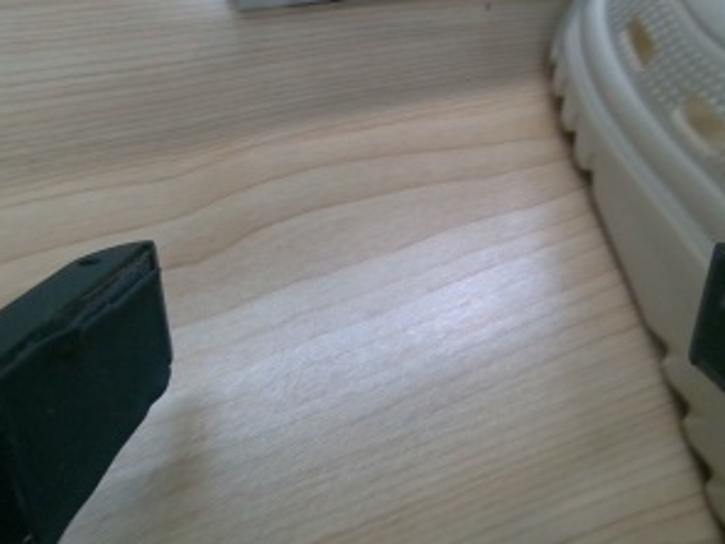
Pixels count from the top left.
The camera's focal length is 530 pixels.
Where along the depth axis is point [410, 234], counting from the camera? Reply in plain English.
Approximately 151 mm.
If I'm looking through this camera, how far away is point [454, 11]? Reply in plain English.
Close to 203 mm.
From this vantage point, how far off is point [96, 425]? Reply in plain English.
About 73 mm from the camera.
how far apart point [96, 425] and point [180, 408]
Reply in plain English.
49 mm
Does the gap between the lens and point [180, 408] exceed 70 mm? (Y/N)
Y
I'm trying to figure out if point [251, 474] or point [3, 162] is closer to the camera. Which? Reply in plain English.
Looks like point [251, 474].
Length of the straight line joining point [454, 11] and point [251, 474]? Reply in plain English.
The distance is about 180 mm.
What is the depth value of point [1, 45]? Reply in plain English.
Point [1, 45] sits about 165 mm away.
